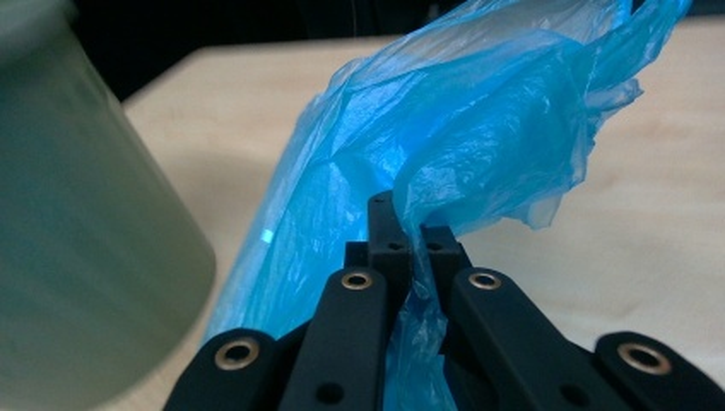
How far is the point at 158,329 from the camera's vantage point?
0.24m

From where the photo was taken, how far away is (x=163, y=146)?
0.47 m

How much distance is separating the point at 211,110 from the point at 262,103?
0.08 metres

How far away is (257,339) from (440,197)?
0.06 m

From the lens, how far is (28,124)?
5.45 inches

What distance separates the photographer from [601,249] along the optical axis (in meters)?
0.23

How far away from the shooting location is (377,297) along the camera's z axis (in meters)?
0.07

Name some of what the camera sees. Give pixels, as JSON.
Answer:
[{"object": "blue bag", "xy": [477, 129]}]

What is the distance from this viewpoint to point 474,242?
25.3 centimetres

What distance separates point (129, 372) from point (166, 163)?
27.1 cm

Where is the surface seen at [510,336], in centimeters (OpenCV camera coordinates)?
(2.3, 2.0, 5.7)

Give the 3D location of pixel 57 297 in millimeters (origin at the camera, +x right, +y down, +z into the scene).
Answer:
(-143, 43, 173)

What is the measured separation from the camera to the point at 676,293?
0.647ft

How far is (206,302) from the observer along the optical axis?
27.5 centimetres

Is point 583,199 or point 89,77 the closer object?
point 89,77

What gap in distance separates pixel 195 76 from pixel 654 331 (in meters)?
0.67

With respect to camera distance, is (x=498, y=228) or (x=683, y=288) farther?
(x=498, y=228)

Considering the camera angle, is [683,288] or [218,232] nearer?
[683,288]
